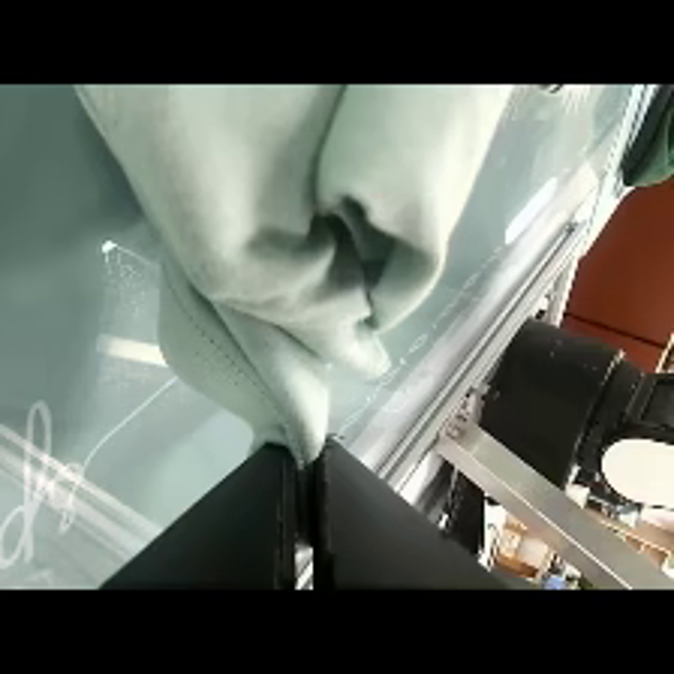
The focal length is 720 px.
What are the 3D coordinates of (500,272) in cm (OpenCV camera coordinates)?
(12.9, -5.3, 49.7)

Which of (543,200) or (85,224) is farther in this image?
(543,200)

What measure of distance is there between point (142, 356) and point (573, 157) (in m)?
0.45

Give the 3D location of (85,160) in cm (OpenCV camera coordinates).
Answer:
(-4.9, -4.0, 15.5)

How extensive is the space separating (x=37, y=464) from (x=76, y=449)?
1.2 cm

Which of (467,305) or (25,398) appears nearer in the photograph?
(25,398)

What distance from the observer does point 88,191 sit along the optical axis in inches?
6.27

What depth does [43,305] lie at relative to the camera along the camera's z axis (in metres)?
0.16

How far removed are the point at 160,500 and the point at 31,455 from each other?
0.215ft

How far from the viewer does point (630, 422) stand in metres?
0.47

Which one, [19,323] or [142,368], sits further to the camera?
[142,368]

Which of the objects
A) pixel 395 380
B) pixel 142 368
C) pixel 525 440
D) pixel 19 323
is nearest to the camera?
pixel 19 323

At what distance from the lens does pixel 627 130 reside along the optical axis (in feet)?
2.30

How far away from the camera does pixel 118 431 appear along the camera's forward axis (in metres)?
0.20

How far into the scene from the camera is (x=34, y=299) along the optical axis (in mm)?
159

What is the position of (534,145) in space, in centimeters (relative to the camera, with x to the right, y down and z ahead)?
(13.5, -12.5, 44.4)

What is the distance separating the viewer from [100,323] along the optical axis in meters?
0.18

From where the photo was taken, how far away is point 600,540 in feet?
1.33

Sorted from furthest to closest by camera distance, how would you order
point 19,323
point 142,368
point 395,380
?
point 395,380, point 142,368, point 19,323

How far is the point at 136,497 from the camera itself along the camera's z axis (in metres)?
0.22

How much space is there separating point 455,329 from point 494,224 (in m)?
0.07

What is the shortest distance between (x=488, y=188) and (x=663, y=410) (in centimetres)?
19.7

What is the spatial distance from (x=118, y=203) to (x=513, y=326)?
1.389 ft
